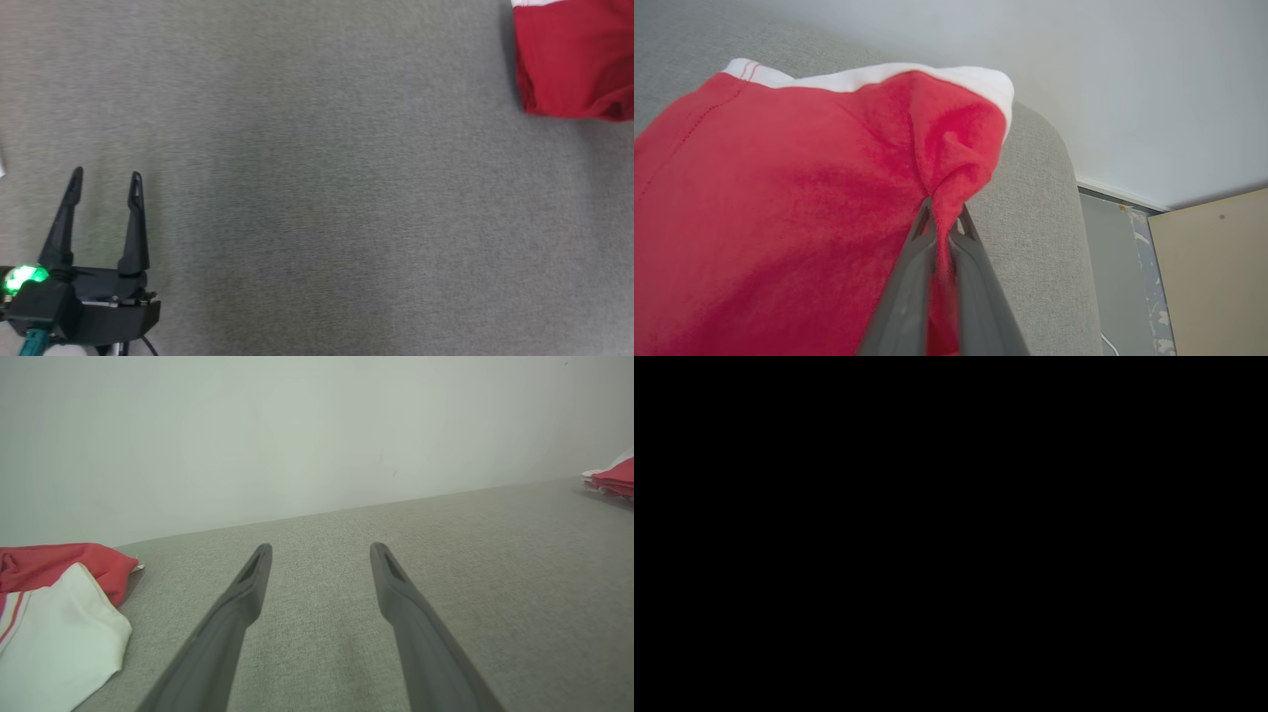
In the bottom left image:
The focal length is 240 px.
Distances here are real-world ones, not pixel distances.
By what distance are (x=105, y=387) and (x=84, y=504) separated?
21.4 centimetres

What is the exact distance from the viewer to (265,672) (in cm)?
14.4

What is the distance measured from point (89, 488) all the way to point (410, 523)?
55.0 centimetres

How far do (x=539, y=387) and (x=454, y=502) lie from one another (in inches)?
16.55

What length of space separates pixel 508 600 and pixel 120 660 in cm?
27.8

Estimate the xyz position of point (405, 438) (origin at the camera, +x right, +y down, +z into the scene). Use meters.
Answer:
(0.181, -0.217, 0.486)

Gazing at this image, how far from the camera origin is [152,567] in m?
0.260

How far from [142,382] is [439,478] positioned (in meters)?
0.596

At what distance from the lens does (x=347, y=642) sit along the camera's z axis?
157 millimetres

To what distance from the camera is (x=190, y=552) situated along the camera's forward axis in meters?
0.280

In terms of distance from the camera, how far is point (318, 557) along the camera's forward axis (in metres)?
0.241

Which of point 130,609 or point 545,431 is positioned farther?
point 545,431

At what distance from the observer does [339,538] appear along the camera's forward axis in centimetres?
26.9

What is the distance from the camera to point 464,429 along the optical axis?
0.501m

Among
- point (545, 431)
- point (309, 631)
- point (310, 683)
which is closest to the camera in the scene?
point (310, 683)

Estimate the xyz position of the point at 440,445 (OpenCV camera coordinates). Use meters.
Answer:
(0.264, -0.214, 0.506)

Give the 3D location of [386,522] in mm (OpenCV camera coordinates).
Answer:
(86, -28, 301)

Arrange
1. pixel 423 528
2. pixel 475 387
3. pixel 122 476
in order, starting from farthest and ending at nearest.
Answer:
pixel 475 387
pixel 122 476
pixel 423 528

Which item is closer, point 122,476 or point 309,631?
point 309,631

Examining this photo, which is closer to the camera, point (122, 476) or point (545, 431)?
point (122, 476)

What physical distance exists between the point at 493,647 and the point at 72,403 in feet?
2.028

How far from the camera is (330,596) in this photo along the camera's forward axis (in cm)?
19.2

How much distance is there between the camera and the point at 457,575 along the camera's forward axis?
200mm
